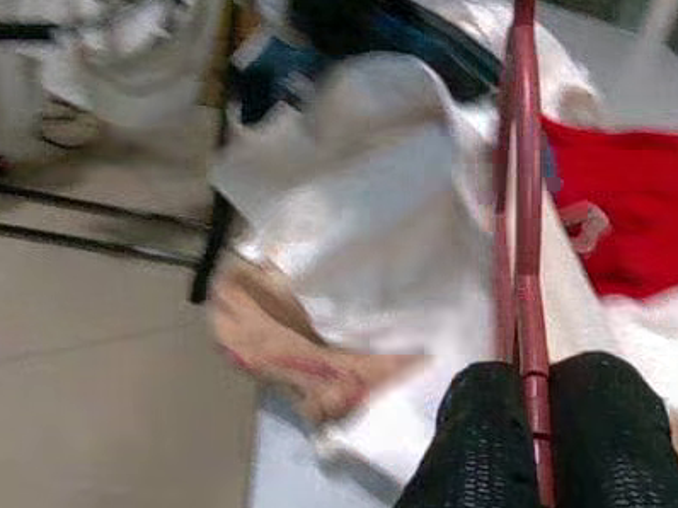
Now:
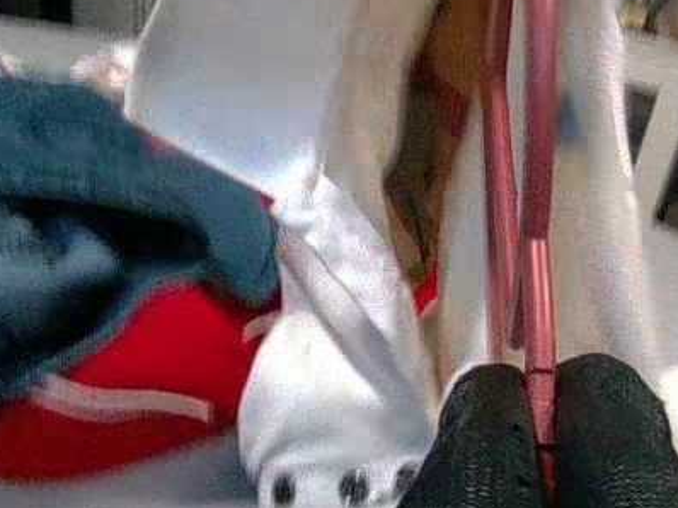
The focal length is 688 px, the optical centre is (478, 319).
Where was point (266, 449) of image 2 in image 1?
hidden
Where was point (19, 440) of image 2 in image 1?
hidden
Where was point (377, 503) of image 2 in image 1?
[574, 334]
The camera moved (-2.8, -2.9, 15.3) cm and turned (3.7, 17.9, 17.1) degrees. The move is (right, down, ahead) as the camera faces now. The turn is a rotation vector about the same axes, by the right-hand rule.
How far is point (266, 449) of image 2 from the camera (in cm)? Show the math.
Same point in image 1: hidden, so can't triangulate
Depth ≈ 25.0 cm
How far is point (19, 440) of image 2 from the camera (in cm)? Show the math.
Same point in image 1: hidden, so can't triangulate
Depth ≈ 23.7 cm
